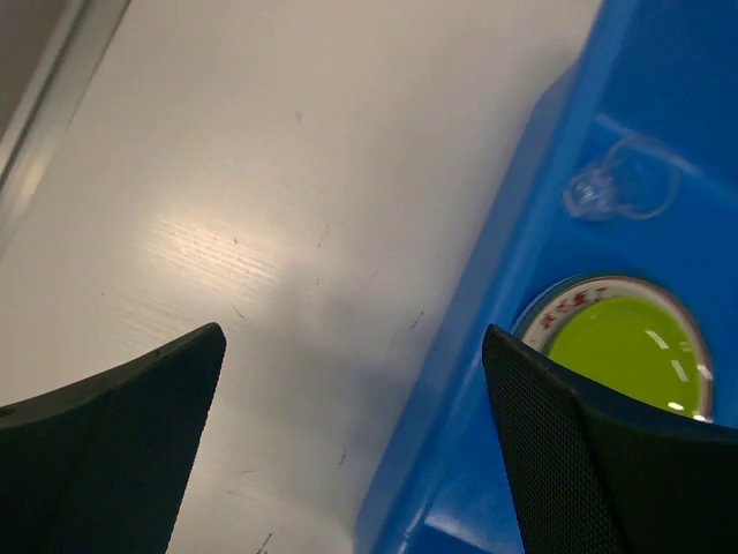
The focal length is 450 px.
**Question:** Find the green plate and give the pixel. Answer in JSON.
**Answer:** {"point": [629, 352]}

**Question:** does the surface at x=201, y=257 exceed 0.8 meters in distance from the camera
Answer in JSON.
**Answer:** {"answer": false}

**Question:** Report the point-to-point distance between the surface at x=310, y=446 and the surface at x=255, y=446. Measure in m. Answer in JSON.
**Answer:** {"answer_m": 0.044}

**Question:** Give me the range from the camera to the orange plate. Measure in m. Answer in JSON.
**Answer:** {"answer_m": null}

